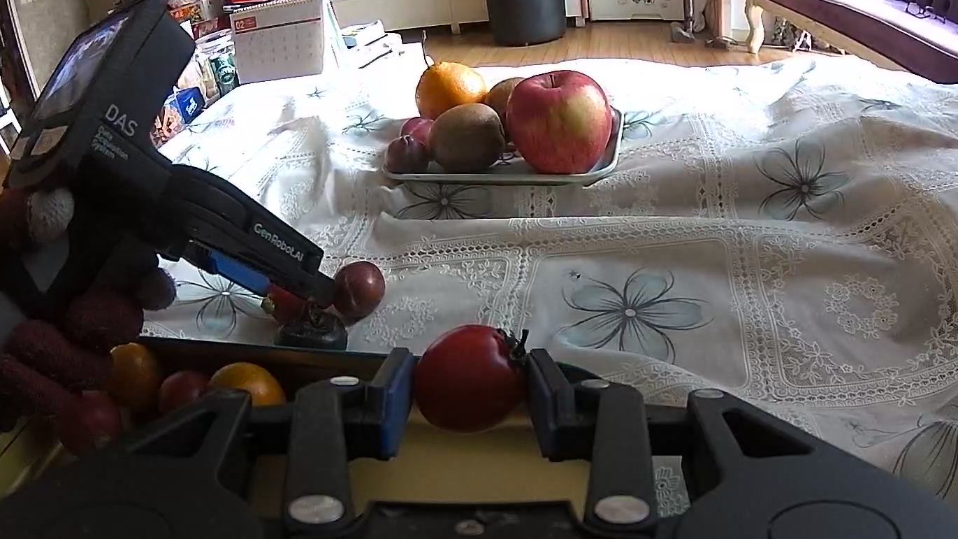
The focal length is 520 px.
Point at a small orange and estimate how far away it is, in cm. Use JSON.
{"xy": [449, 84], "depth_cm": 45.8}
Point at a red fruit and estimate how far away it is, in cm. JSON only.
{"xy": [360, 283], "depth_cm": 31.2}
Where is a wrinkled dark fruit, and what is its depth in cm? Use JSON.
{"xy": [88, 426], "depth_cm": 19.8}
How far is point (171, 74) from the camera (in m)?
0.17
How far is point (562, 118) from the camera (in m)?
0.34
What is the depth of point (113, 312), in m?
0.18
